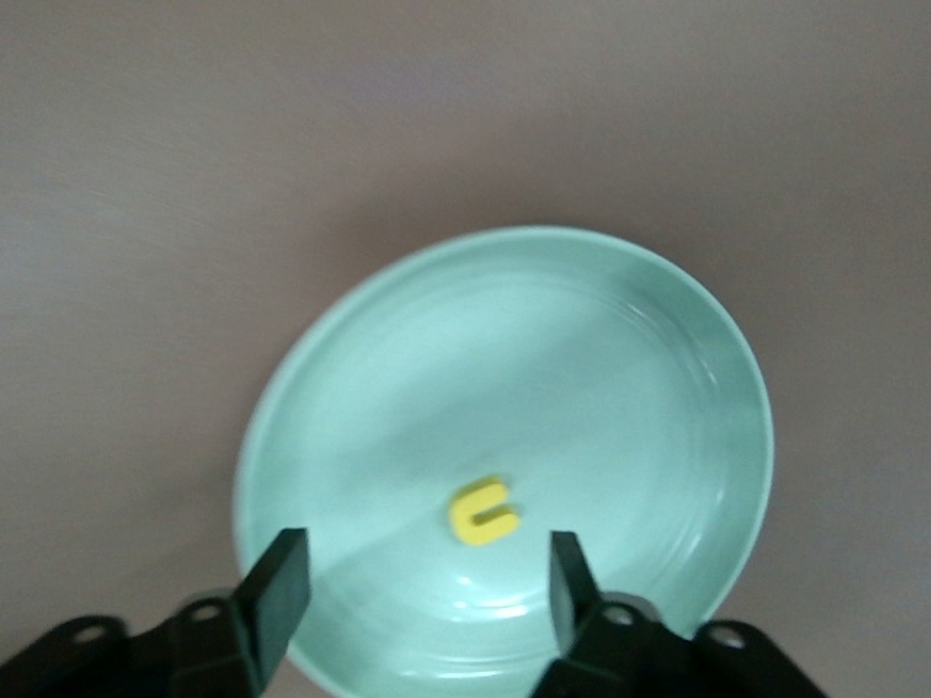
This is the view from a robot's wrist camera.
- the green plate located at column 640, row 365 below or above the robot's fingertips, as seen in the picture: above
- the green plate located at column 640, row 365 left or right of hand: right
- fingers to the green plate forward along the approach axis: 6 centimetres
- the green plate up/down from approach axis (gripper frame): up 5 centimetres
